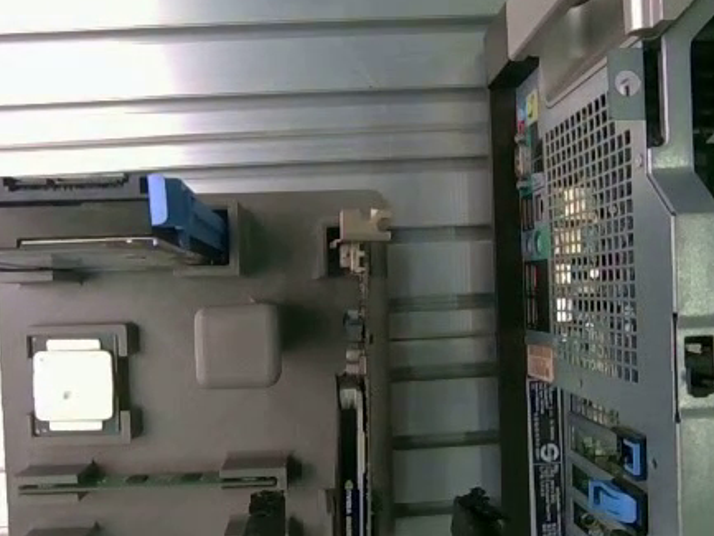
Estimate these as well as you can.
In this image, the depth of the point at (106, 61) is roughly thirty-seven centimetres.
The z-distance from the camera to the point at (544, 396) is thirty-six centimetres.
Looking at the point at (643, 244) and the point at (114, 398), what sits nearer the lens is the point at (643, 244).
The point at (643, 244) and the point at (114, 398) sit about twenty-seven centimetres from each other.
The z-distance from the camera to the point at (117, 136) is thirty-seven centimetres.
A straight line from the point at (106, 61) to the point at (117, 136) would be four centimetres long.
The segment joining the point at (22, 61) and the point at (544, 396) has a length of thirty-five centimetres.
